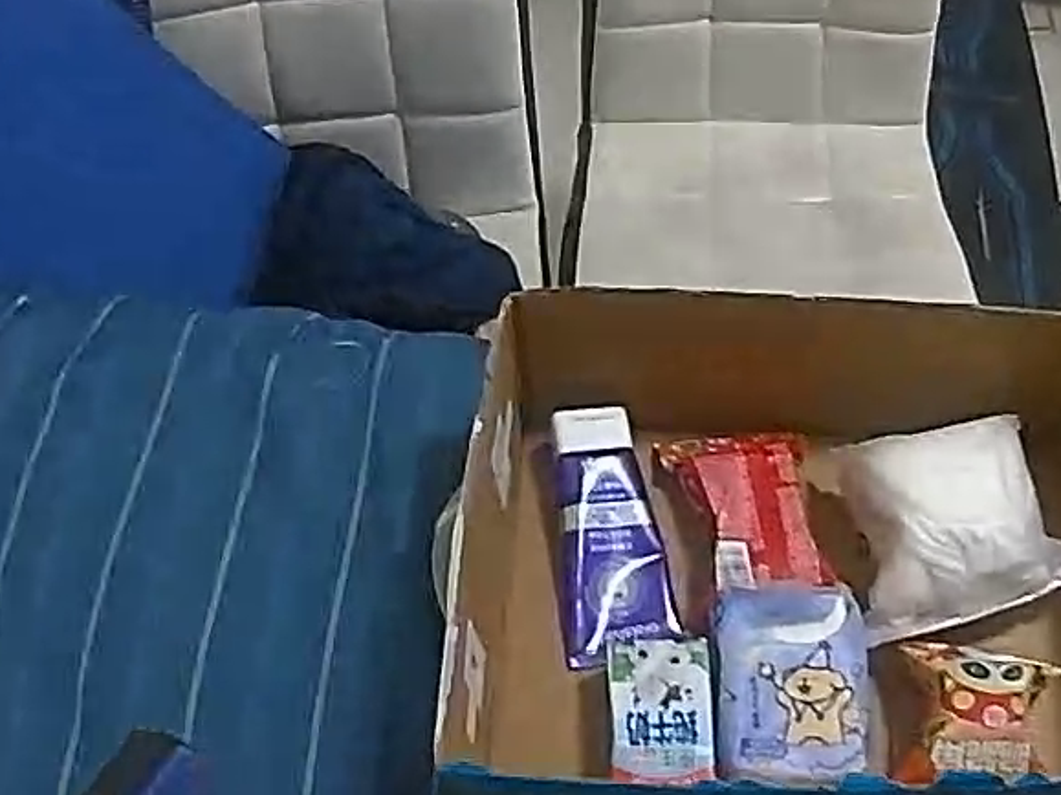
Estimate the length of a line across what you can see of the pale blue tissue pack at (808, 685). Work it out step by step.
Real span: about 7.3 cm
Edge pixels: (719, 685), (873, 685)
Span in pixels = 873 - 719 = 154 px
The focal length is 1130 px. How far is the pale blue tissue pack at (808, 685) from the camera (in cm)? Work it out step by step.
Depth = focal length * real span / span in pixels = 1130 * 7.3 / 154 = 53.6 cm
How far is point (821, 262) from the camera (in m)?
1.148
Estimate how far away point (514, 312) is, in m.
0.573
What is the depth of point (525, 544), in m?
0.592
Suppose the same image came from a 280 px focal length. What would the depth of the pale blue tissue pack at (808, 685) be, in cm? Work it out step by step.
Depth = focal length * real span / span in pixels = 280 * 7.3 / 154 = 13.3 cm
